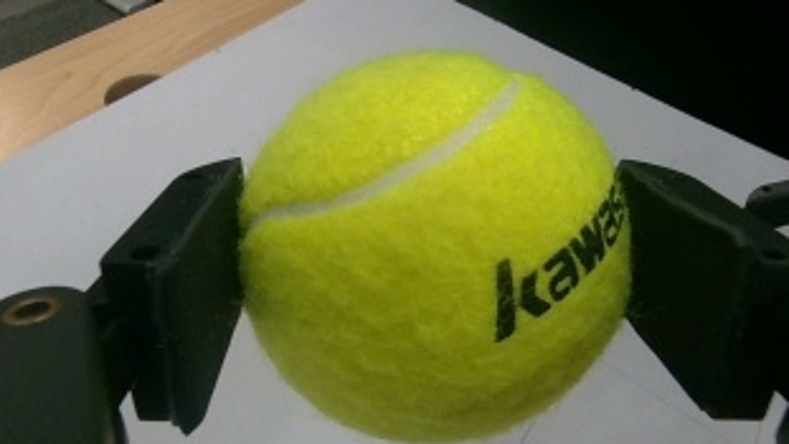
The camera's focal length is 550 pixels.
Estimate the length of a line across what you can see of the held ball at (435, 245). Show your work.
Real size ≈ 5.4 cm
Opposite edges: (435, 52), (435, 442)
Size in pixels = 442 − 52 = 390 px
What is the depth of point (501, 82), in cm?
7.1
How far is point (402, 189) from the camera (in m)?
0.063
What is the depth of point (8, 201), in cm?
28.0
